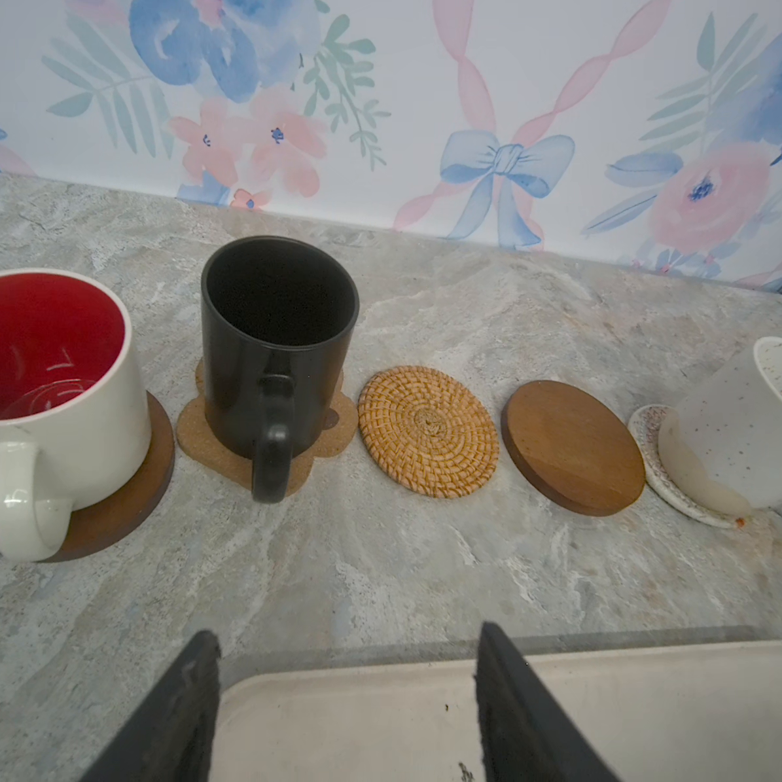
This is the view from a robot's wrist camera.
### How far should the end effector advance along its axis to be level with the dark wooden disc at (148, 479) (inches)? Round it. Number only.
6

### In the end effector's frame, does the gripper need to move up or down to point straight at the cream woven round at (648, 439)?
down

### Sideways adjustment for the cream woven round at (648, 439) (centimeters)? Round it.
right 26

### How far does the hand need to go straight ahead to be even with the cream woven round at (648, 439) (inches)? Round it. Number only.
10

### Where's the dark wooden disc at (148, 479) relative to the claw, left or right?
left

